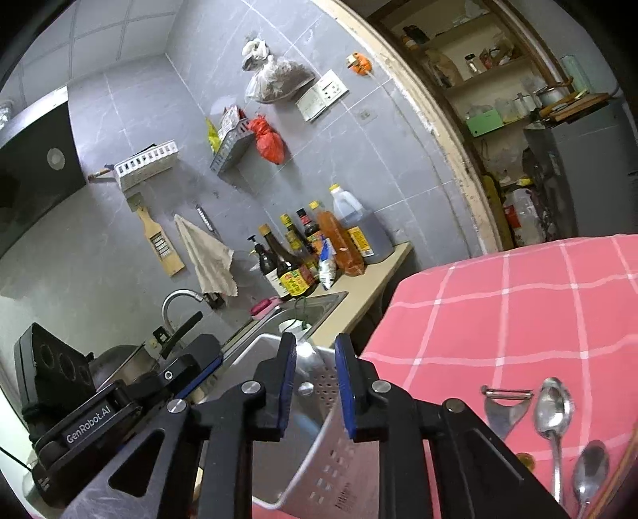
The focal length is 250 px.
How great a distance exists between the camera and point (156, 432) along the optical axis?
5.2cm

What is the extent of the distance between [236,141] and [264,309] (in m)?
0.615

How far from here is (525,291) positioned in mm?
224

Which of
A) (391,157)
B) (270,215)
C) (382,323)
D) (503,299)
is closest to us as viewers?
(503,299)

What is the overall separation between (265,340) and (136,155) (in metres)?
0.851

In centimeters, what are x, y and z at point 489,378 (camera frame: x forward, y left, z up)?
(18.8, -17.9, -10.3)

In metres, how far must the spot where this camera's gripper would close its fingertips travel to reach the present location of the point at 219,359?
0.059

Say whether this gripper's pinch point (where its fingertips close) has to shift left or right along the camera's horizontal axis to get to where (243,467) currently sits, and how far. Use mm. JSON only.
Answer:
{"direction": "left", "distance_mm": 20}

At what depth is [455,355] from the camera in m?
0.242

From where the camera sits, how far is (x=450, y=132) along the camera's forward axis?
1.489 feet

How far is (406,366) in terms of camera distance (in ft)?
0.902

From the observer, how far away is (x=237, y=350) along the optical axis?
0.741 meters

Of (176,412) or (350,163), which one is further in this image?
(350,163)

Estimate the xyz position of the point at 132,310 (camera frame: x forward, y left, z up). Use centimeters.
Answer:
(64.3, 60.6, -10.5)

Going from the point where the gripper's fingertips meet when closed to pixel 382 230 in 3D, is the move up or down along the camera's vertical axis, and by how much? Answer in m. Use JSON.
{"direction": "up", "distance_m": 0.169}

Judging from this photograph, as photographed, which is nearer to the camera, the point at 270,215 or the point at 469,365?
the point at 469,365

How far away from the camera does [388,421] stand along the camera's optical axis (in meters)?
0.062

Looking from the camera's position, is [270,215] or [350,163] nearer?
[350,163]

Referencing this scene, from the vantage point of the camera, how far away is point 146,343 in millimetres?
651

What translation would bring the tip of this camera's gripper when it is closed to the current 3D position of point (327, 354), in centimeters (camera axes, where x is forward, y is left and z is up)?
(3.6, -0.8, -1.7)

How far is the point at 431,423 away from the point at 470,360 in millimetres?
216

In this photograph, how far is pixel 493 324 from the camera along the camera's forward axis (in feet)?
0.763

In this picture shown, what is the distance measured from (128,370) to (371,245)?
0.679m

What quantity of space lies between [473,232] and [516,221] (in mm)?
902

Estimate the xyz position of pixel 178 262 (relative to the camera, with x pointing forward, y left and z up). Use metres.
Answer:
(0.760, 0.475, 0.053)

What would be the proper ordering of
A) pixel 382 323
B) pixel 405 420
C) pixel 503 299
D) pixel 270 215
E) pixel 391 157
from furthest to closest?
pixel 270 215
pixel 391 157
pixel 382 323
pixel 503 299
pixel 405 420

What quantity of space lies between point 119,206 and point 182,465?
946mm
